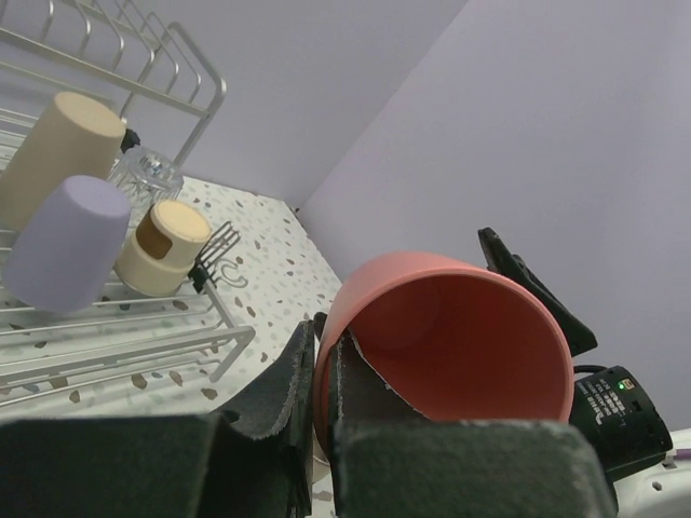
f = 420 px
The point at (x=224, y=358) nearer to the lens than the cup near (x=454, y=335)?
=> No.
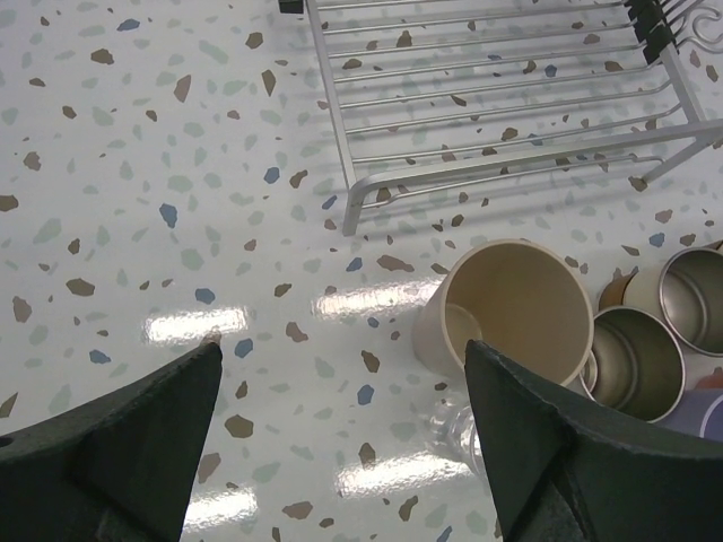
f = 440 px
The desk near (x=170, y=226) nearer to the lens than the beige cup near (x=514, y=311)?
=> No.
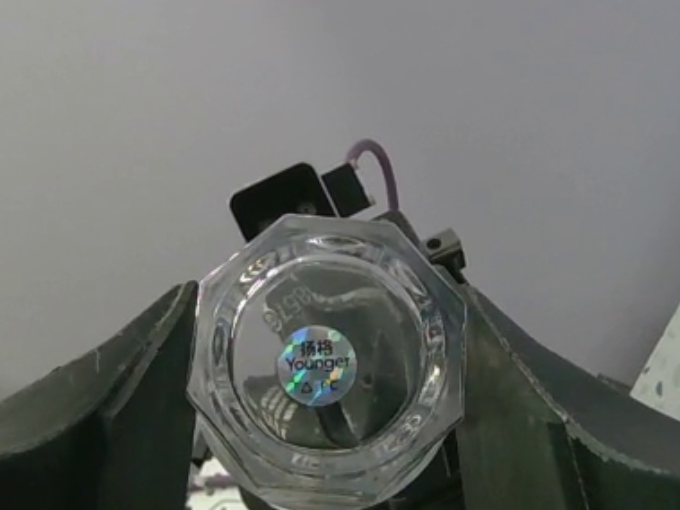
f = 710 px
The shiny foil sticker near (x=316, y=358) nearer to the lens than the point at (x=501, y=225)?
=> Yes.
